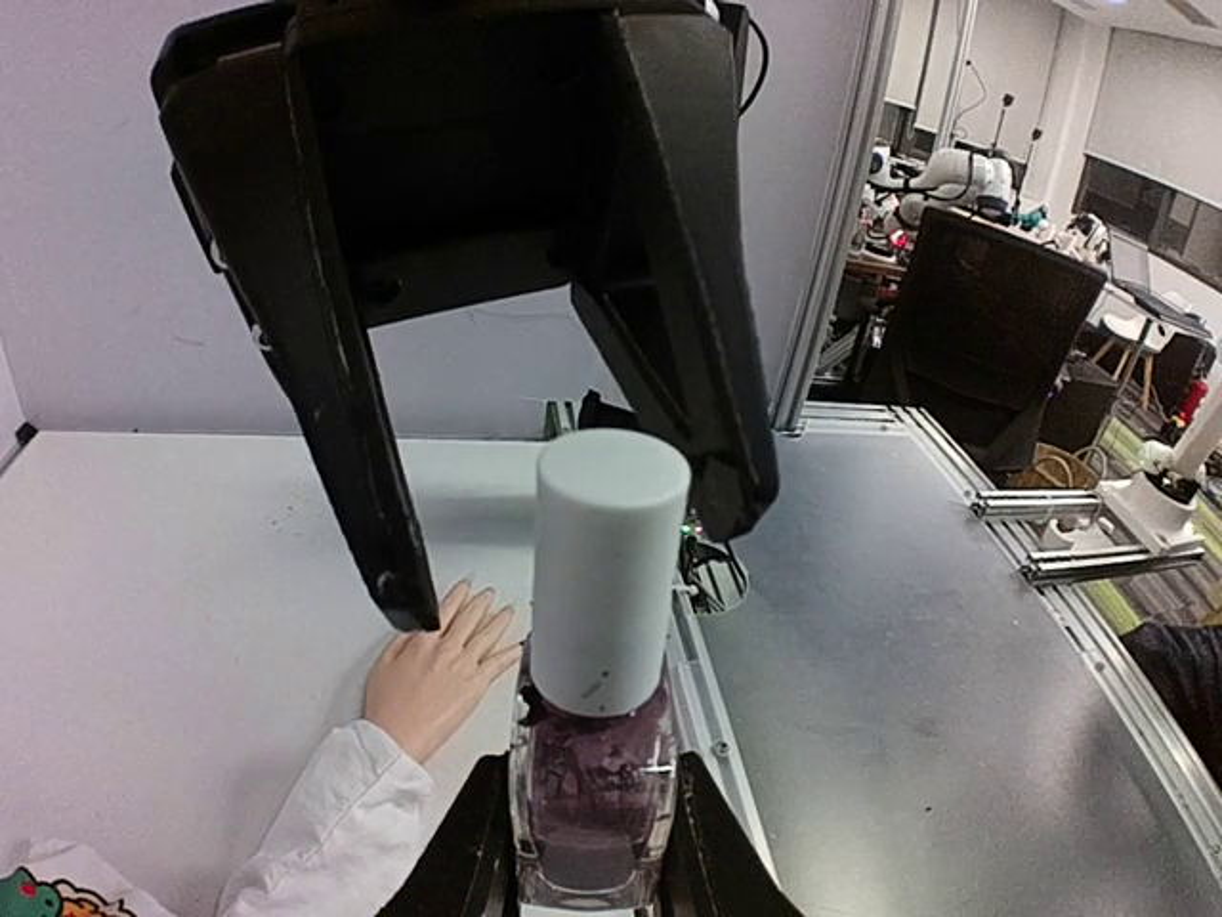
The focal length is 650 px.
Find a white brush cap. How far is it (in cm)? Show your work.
Pixel: (613, 486)
Opposite edges: (536, 570), (673, 577)
Size in pixels = √((673 − 536)² + (577 − 570)²) = 137 px
Physical size ≈ 1.4 cm
Depth = focal length × physical size ÷ size in pixels = 650 × 1.4 ÷ 137 = 6.6 cm
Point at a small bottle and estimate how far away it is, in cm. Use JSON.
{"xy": [596, 746], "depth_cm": 6.9}
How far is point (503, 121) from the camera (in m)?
0.101
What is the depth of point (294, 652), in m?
0.472
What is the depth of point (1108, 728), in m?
0.454
